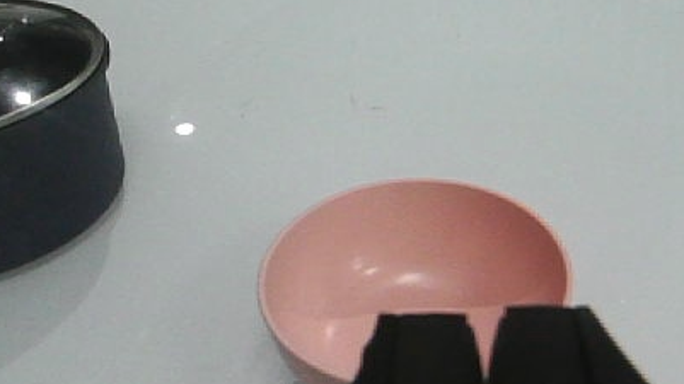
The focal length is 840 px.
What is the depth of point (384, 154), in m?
0.539
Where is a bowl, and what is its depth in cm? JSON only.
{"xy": [396, 248], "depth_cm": 41.1}
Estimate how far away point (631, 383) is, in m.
0.095
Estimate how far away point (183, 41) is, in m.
0.669
